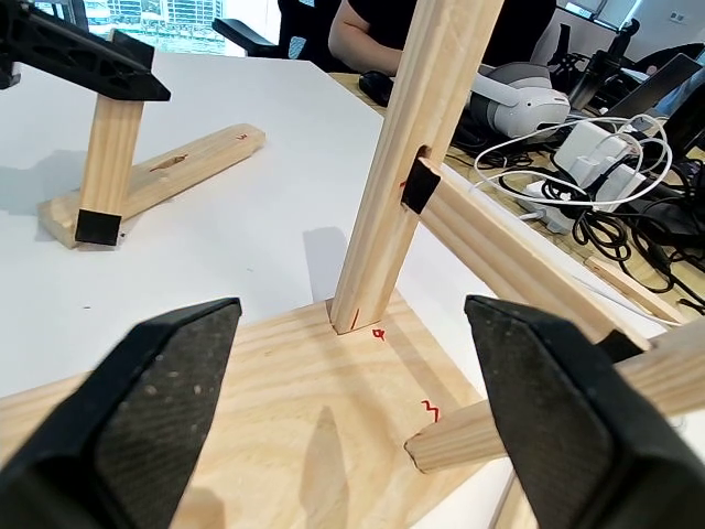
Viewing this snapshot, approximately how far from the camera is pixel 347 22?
811 millimetres

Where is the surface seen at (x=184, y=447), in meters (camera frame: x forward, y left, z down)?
(0.072, 0.036, 0.035)

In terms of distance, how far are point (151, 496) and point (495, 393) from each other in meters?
0.08

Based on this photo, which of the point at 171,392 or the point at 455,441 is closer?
the point at 171,392

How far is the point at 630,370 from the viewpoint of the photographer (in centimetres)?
11.5

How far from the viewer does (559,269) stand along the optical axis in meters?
0.13

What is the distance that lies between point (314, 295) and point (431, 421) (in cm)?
12.9

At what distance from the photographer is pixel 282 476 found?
161mm

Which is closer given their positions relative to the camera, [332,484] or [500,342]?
[500,342]

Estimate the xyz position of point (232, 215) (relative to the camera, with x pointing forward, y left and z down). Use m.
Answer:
(0.311, 0.111, -0.064)

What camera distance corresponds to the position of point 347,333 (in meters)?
0.22

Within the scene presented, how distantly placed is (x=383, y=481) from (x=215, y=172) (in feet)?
1.03

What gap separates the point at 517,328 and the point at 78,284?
0.27 m

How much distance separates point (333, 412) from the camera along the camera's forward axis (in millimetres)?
185

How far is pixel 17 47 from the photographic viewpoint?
0.17 metres

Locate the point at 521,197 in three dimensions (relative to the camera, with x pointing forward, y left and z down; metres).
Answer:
(0.440, -0.222, -0.113)

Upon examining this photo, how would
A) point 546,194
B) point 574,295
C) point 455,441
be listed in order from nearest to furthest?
point 574,295 → point 455,441 → point 546,194

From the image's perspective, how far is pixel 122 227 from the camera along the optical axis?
0.882 ft

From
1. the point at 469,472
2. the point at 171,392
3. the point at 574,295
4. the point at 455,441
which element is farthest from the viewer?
the point at 469,472

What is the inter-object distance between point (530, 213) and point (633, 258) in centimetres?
16.5

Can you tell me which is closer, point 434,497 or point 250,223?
point 434,497

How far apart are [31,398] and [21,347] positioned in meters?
0.05

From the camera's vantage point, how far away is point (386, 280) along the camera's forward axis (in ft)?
0.69
